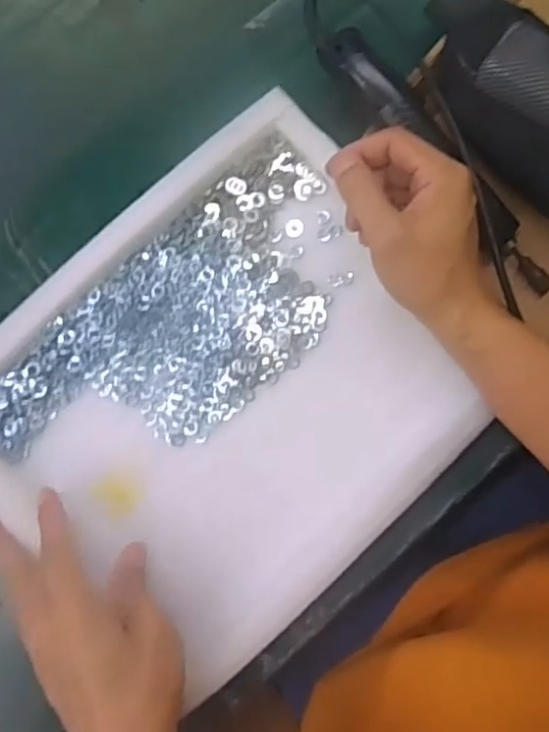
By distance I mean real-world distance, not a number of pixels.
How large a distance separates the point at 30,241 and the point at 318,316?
0.24 metres

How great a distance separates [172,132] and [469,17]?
10.34 inches

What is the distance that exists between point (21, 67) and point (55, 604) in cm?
41.4

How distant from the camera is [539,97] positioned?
1.434ft

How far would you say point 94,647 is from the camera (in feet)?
1.50

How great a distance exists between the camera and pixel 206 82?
0.55m

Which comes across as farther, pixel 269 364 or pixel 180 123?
pixel 180 123

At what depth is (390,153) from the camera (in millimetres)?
402

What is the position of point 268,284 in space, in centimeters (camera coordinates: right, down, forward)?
(-0.1, -6.6, 50.6)

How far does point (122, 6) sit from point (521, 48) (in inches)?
13.19

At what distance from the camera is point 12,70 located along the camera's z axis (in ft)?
1.85

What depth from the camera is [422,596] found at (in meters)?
0.58

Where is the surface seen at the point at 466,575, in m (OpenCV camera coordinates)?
(0.169, 0.174, 0.569)

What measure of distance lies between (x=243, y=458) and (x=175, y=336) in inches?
4.08

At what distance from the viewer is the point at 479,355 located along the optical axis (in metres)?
0.41

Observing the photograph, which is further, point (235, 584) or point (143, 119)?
point (143, 119)

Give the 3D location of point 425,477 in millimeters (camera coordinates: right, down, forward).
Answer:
(111, 75, 469)

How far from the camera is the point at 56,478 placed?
1.763ft

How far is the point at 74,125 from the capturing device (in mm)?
565

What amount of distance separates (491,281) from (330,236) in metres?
0.13
